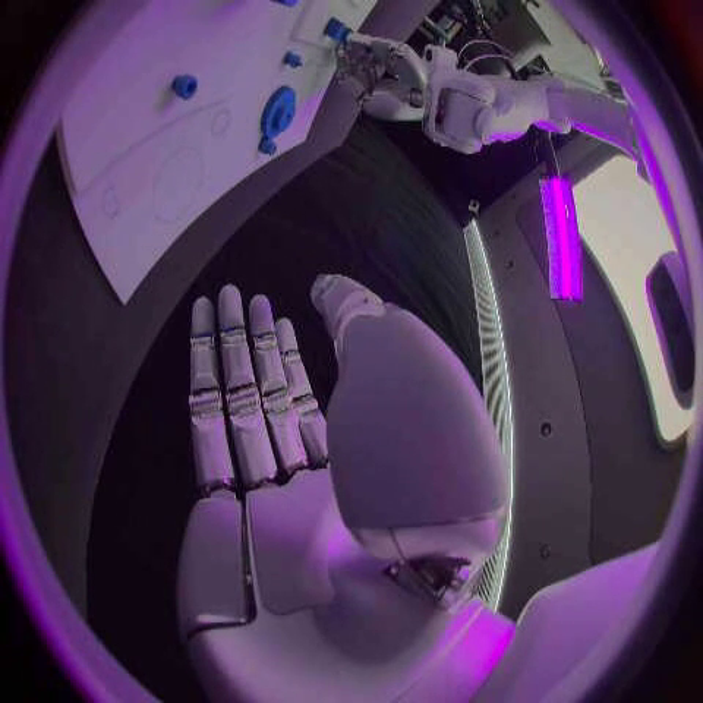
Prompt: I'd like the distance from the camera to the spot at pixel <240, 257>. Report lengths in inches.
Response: Approximately 12.1 inches.

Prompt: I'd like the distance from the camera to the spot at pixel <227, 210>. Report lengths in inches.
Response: Approximately 9.5 inches.

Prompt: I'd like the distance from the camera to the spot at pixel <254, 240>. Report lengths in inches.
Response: Approximately 12.9 inches.

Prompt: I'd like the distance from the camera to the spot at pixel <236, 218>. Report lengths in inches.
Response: Approximately 11.2 inches.

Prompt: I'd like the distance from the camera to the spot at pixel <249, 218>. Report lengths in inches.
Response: Approximately 12.8 inches.

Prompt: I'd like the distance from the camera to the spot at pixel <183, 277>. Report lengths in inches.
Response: Approximately 8.6 inches.

